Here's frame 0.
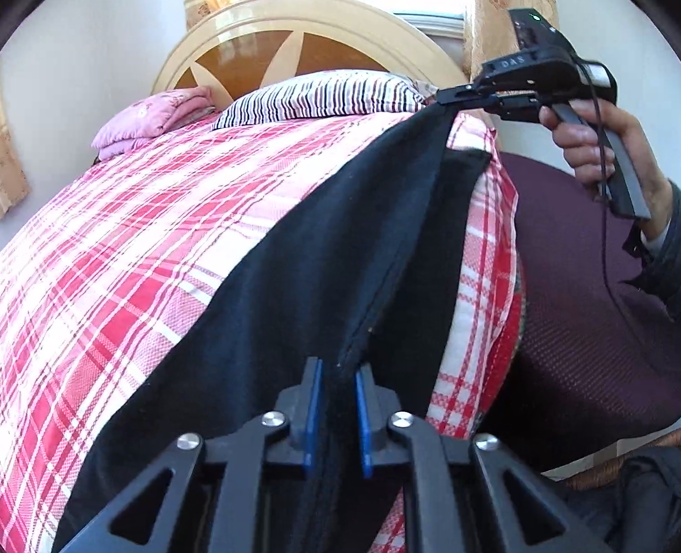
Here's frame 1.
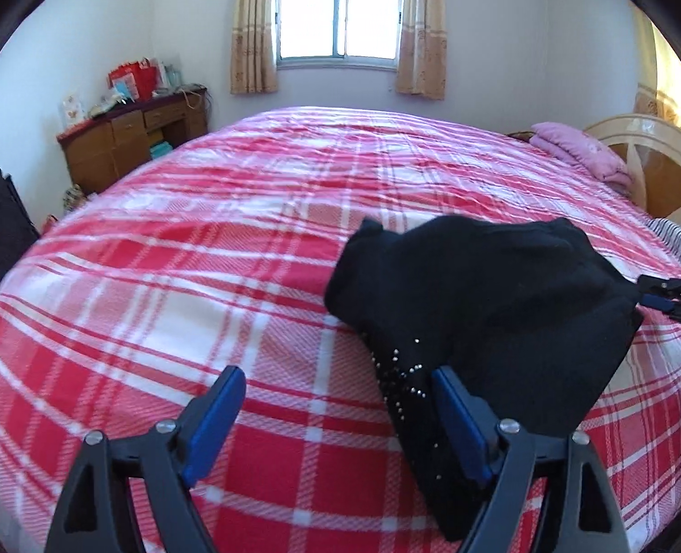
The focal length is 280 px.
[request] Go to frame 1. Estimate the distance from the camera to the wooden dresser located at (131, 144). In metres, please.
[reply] about 1.165 metres
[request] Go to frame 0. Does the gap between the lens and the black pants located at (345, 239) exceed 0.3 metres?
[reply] nope
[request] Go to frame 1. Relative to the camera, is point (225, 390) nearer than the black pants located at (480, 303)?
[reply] yep
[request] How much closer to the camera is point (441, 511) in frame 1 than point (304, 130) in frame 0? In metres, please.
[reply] 0.454 metres
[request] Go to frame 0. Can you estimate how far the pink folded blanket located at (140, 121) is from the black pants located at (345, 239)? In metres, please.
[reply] about 1.193 metres
